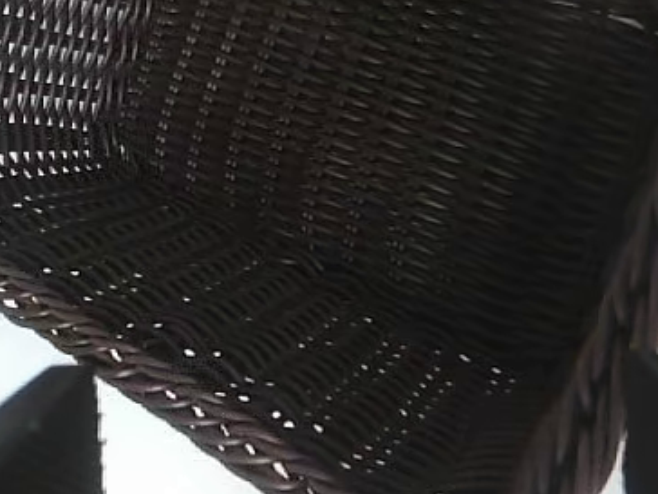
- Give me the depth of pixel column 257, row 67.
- 38.0 centimetres.
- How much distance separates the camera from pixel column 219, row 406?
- 27.7 centimetres.
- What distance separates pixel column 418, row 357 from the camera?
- 32.6 centimetres.
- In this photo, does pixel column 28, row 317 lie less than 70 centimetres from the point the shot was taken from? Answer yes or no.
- Yes.
